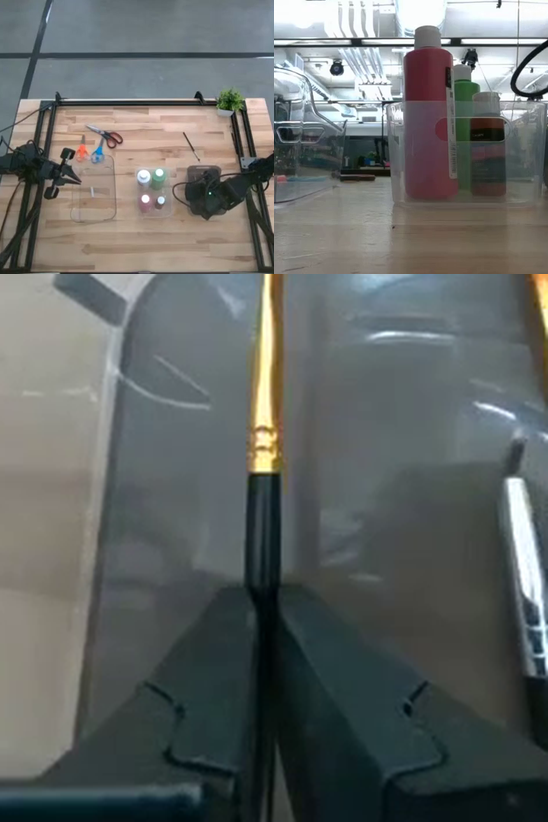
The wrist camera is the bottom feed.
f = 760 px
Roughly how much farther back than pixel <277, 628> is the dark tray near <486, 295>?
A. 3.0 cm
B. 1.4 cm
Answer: A
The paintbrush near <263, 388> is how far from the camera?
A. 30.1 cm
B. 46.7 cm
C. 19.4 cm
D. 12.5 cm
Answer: D
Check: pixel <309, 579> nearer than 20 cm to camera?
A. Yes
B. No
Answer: A
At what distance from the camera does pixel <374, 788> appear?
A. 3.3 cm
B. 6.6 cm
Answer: B
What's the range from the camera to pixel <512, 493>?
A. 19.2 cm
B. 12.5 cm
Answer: B
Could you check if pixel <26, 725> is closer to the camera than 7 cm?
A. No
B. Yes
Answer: A
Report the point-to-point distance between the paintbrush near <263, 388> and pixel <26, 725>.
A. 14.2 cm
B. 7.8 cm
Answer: B
